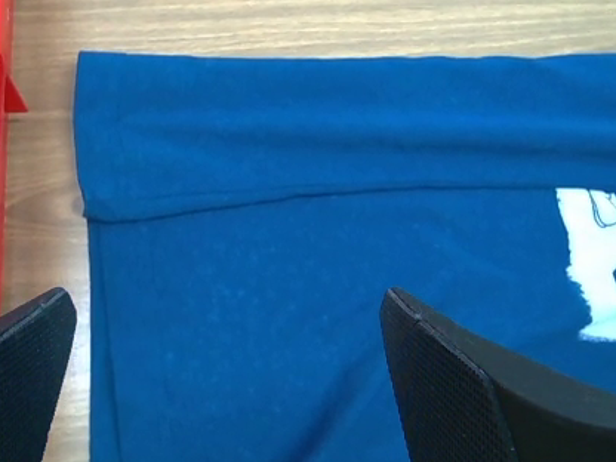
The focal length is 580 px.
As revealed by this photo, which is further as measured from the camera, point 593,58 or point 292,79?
point 593,58

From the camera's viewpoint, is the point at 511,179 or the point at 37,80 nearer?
the point at 37,80

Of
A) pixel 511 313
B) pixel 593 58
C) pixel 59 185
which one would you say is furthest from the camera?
pixel 593 58

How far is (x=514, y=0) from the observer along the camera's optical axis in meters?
0.391

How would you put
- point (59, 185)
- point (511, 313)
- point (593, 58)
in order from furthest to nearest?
point (593, 58)
point (511, 313)
point (59, 185)

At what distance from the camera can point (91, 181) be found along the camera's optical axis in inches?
11.76

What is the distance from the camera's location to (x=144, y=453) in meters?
0.280

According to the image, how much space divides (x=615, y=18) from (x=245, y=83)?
10.04 inches

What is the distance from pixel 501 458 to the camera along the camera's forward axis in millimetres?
83

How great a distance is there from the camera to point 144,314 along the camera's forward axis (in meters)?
0.296

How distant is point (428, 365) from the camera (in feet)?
0.380

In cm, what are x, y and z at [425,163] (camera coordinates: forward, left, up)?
(34.3, -6.7, 3.9)

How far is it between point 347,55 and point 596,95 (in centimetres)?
15.6

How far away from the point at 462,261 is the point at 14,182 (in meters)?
0.252

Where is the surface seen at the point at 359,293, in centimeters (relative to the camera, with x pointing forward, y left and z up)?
(32.0, -2.7, -3.4)

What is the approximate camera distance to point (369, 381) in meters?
0.311

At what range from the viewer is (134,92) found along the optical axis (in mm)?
317

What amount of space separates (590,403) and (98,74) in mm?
302

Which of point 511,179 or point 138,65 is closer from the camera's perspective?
point 138,65

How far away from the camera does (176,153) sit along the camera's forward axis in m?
0.315

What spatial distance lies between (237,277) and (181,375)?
0.058 meters

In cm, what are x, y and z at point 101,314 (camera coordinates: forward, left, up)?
(29.3, 10.8, -4.4)

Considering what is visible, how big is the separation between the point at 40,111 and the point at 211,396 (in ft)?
0.602
